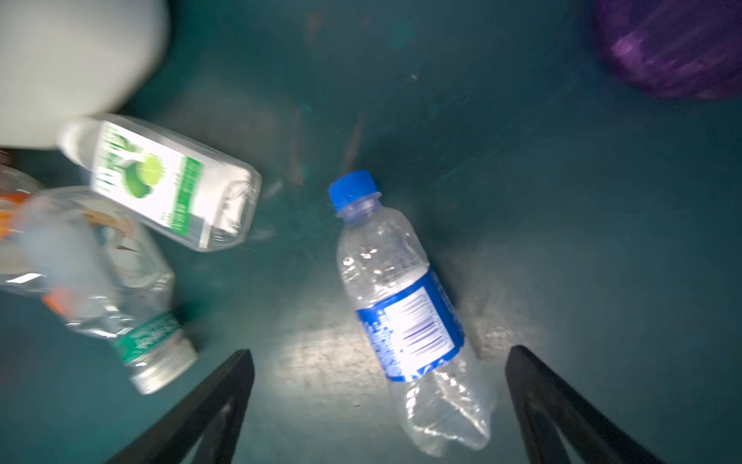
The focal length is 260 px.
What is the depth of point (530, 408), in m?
0.08
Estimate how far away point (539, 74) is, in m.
0.16
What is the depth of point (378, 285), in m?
0.14
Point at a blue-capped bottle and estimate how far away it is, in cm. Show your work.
Location: (441, 398)
Endpoints: (366, 332), (447, 296)
Apparent span = √((447 - 366)² + (332 - 296)²) = 89 px
True span ≈ 5.0 cm
Depth = focal length × true span / apparent span = 260 × 5.0 / 89 = 14.6 cm
